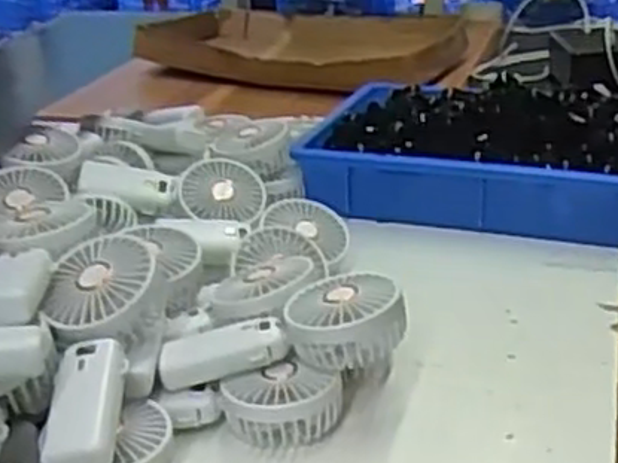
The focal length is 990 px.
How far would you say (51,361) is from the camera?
65.6 centimetres

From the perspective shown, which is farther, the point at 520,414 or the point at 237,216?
the point at 237,216

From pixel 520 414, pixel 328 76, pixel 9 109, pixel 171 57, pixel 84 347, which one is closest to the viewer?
pixel 84 347

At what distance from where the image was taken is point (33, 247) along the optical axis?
71.5 cm

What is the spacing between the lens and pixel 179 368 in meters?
0.728

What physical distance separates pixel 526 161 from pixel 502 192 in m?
0.051

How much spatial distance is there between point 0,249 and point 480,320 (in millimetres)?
412

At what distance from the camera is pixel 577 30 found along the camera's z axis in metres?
1.535

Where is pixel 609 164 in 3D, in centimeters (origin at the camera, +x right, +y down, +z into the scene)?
(31.2, -7.0, 102.5)

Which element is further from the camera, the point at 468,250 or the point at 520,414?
the point at 468,250

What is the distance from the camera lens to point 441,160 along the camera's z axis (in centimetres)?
102.1

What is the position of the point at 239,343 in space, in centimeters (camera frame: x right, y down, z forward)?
(-5.1, 8.2, 72.9)

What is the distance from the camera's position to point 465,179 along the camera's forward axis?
101.1cm

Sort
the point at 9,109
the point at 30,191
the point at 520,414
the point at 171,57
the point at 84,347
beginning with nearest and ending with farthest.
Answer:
1. the point at 84,347
2. the point at 520,414
3. the point at 30,191
4. the point at 171,57
5. the point at 9,109

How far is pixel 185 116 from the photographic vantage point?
1.248m

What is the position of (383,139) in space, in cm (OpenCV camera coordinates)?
(8.0, -9.9, 106.1)

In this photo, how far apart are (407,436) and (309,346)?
97mm

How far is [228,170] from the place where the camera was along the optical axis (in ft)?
3.343

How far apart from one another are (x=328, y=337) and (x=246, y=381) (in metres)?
0.074

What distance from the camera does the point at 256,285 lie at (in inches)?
30.94

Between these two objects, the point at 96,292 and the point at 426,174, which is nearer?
the point at 96,292

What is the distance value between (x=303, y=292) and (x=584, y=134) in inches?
17.01

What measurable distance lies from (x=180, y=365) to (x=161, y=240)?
12.5 centimetres
